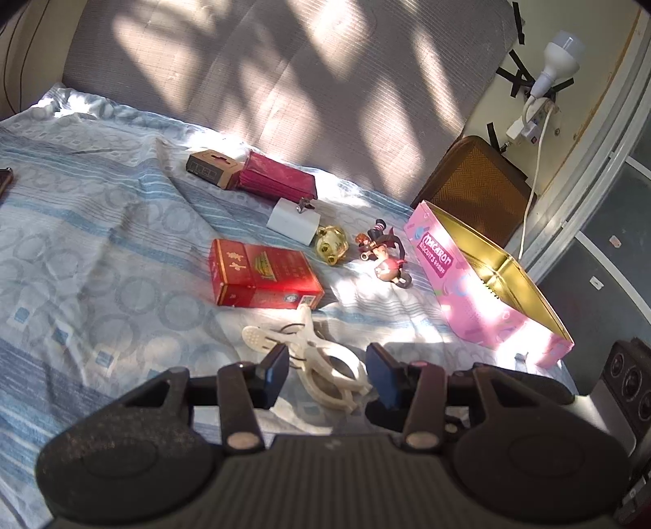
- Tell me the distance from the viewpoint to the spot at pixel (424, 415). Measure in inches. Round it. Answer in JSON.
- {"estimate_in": 3}
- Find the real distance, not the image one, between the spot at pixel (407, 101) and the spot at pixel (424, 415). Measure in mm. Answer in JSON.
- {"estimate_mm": 565}
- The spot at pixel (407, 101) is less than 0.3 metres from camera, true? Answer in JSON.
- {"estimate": false}
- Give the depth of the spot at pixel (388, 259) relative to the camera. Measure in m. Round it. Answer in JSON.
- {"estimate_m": 0.36}
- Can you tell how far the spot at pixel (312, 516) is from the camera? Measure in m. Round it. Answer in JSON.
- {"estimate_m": 0.04}
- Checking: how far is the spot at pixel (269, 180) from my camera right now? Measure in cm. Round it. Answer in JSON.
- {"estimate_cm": 33}
